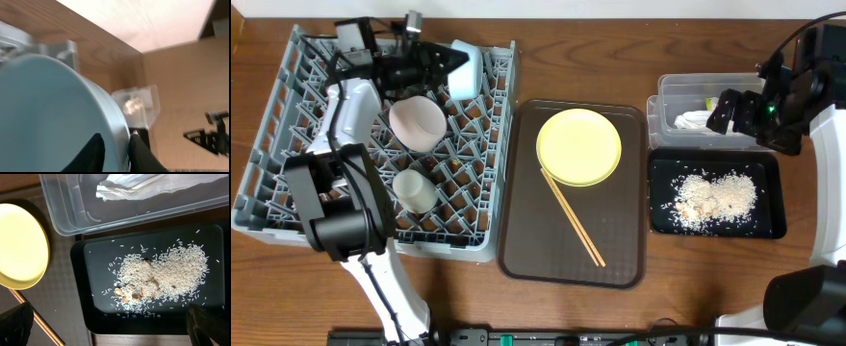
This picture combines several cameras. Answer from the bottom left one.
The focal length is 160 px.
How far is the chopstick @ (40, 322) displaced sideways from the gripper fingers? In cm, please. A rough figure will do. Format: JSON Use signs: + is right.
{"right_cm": -17}
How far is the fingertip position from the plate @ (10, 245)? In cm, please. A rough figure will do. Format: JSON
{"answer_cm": 34}
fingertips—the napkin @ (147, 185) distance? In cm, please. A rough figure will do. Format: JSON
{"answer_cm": 22}
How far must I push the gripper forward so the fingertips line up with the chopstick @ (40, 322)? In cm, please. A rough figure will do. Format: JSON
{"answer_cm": 21}
